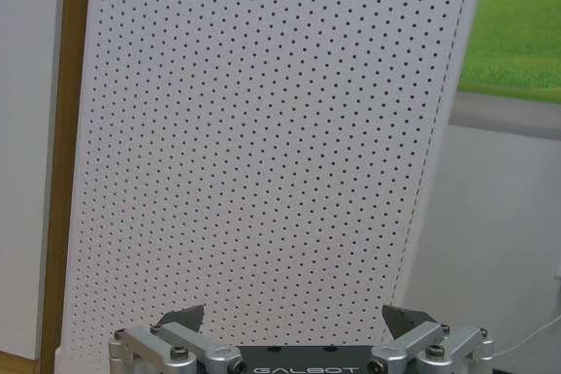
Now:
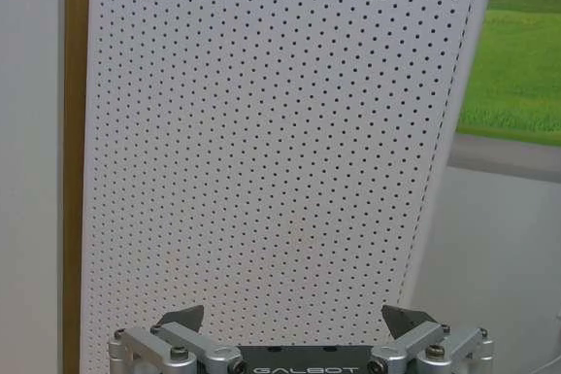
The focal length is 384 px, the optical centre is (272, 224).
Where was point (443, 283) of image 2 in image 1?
[442, 245]
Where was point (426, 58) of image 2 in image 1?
out of view
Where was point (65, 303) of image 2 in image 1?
[52, 232]
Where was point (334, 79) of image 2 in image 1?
out of view
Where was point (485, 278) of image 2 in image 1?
[484, 239]
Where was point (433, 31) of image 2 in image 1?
out of view
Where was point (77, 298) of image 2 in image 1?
[65, 228]
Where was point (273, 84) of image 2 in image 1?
out of view
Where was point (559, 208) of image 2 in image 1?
[555, 165]
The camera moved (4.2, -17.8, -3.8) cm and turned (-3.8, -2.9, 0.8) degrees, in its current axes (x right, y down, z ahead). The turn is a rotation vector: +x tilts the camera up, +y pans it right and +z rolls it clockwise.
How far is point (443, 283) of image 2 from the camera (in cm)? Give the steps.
In image 1: (442, 245)
Lens distortion: small
Corrected for the turn = (442, 245) rotated by (3.8, 2.9, -0.8) degrees = (466, 217)
Disparity in y = 217 - 283 = -66 px
Pixels from centre = 217 - 224 = -7 px
Depth = (focal length * move down - pixels from centre * move ahead) / disparity = (384 * (-17.8) - (-7) * (-3.8)) / (-66) = (-6835.2 - 26.6) / (-66) = -6861.8 / (-66) = 104.0 cm
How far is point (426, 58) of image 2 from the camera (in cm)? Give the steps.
In image 1: out of view, so can't triangulate
Depth ~ 46.4 cm
